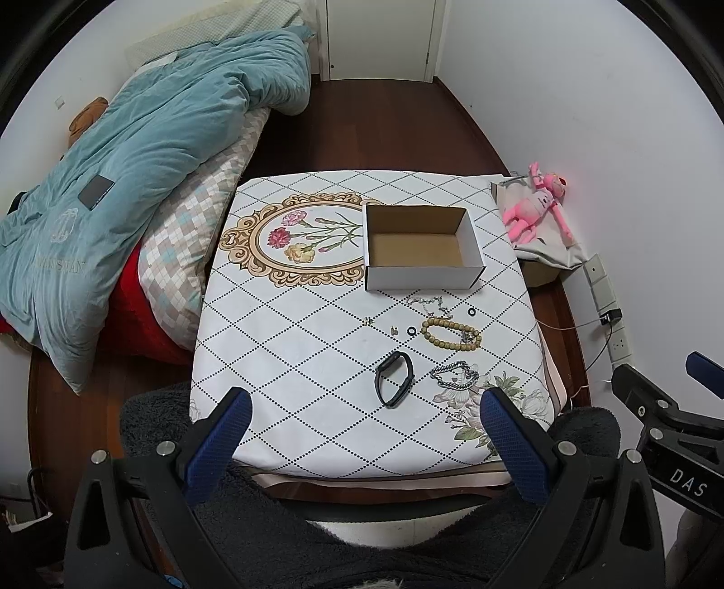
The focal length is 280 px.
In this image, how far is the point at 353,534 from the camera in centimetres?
29.7

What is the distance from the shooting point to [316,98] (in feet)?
4.953

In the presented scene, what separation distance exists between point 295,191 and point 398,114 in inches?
53.48

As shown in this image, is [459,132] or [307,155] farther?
[459,132]

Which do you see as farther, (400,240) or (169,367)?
(169,367)

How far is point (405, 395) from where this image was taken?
1.209 ft

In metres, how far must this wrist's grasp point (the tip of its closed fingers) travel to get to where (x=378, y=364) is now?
0.260

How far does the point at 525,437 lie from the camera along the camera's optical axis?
7.2 cm

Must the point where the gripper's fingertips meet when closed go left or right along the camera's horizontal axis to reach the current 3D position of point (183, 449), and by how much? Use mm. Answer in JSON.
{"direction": "left", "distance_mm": 55}

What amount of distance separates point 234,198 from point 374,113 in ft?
4.418

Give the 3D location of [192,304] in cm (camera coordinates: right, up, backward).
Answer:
(-31.5, 0.6, -44.0)

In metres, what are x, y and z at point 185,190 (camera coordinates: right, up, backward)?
(-0.399, 0.262, -0.487)

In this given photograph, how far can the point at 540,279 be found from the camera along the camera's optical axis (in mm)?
825

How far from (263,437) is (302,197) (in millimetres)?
435

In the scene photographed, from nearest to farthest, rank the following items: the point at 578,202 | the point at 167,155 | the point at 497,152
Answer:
the point at 167,155
the point at 578,202
the point at 497,152

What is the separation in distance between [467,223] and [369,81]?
2064mm

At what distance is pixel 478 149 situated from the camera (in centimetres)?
129.7

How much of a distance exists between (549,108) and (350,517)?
1.327m

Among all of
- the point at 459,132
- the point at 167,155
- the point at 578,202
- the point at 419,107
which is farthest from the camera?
the point at 419,107

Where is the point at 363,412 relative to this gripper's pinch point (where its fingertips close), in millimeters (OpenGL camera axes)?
(-2, -107, -227)

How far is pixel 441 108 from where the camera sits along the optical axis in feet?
4.874

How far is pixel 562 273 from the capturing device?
33.32 inches

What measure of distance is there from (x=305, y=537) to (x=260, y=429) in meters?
0.165

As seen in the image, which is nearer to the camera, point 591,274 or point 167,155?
point 167,155

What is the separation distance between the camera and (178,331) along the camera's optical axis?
459 millimetres

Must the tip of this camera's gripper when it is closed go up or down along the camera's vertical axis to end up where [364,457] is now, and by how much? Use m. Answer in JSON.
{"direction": "down", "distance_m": 0.163}

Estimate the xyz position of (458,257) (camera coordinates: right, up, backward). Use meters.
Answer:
(0.164, 0.088, -0.460)
